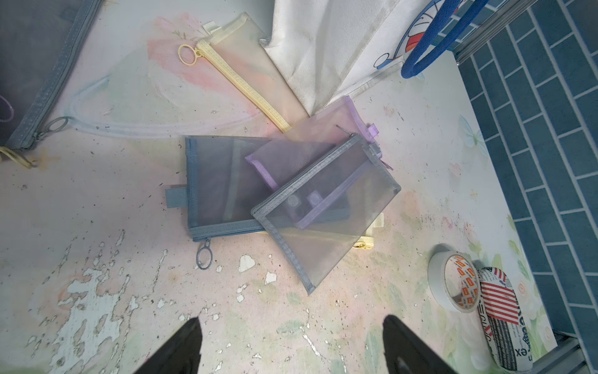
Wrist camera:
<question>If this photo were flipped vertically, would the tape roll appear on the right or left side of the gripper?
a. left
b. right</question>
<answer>b</answer>
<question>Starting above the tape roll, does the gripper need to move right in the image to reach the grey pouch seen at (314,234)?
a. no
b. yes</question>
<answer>a</answer>
